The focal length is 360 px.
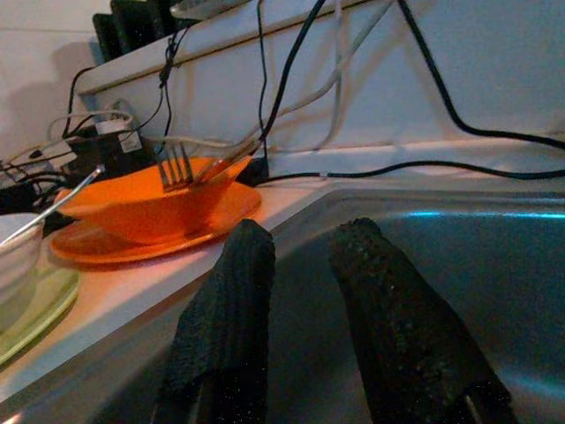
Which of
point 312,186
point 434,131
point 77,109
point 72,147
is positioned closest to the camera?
point 434,131

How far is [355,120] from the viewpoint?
0.435m

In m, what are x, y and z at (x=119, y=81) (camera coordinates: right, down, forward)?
(-0.315, -0.243, 0.680)

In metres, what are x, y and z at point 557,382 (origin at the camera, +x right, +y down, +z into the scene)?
(0.232, 0.147, 0.299)

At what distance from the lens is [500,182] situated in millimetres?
339

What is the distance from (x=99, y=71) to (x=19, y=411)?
2.216 feet

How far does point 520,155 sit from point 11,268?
42.0 centimetres

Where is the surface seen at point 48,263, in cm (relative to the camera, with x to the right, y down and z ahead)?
(-22.9, 5.5, 34.3)

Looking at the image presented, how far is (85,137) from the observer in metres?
0.640

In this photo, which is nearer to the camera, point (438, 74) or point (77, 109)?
point (438, 74)

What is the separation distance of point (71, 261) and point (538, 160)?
45.7 cm

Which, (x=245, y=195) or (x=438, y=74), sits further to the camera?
(x=245, y=195)

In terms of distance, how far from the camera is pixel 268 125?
1.411 feet

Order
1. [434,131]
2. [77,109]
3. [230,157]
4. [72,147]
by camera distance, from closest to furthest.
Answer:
[230,157], [434,131], [72,147], [77,109]

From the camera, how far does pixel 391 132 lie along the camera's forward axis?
417 mm

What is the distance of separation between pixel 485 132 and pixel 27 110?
79.7 centimetres

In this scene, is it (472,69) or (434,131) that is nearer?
(472,69)

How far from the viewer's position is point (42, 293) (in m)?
0.256

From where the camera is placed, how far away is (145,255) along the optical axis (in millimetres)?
304

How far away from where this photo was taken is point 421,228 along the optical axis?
0.322 meters

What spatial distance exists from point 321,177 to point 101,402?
1.165 ft

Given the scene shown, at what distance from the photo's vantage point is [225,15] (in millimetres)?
466

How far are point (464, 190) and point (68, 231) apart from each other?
1.398 feet
